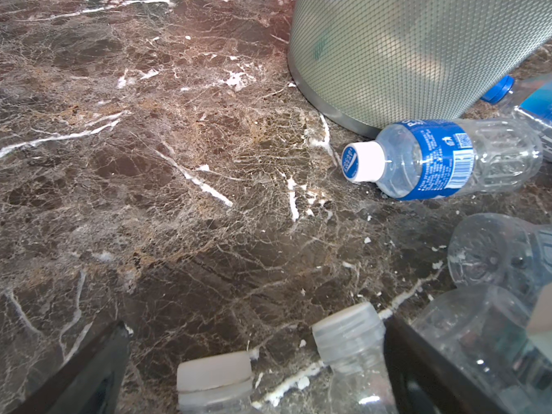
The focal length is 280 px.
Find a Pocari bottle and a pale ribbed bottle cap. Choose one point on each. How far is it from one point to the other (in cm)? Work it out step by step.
Pocari bottle: at (424, 159), depth ≈ 20.8 cm
Pale ribbed bottle cap: at (213, 380), depth ≈ 13.7 cm
Offset across the image ≈ 18.2 cm
Depth offset = 20.8 − 13.7 = 7.1 cm
Straight-line distance = √(offset across the image² + depth offset²) = √(18.2² + 7.1²) = 19.5 cm
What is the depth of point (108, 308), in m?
0.186
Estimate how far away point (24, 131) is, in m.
0.243
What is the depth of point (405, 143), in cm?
21.7
